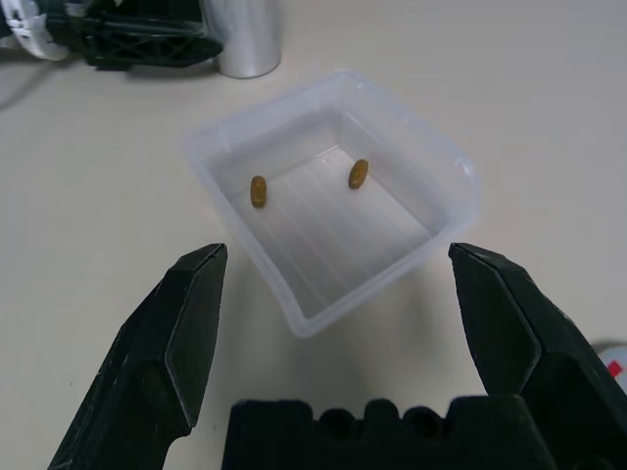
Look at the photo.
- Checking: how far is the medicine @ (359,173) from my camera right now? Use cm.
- 20 centimetres
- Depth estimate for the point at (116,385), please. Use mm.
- 66 millimetres
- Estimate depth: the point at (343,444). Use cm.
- 6 centimetres
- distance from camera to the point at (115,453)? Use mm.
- 61 millimetres
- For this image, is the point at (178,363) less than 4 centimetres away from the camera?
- nope
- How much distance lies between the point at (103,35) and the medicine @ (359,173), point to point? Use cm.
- 16 centimetres
